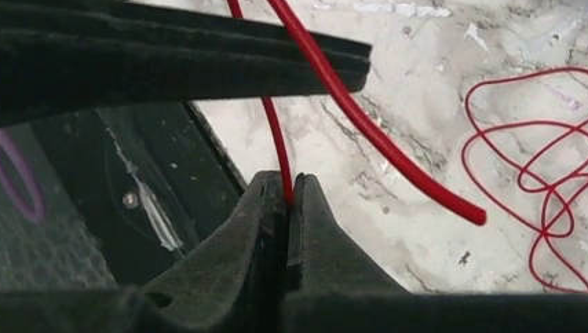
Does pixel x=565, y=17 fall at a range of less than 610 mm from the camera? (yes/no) yes
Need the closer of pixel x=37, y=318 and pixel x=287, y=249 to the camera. Looks like pixel x=37, y=318.
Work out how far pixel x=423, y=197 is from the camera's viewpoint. Approximately 358 mm.
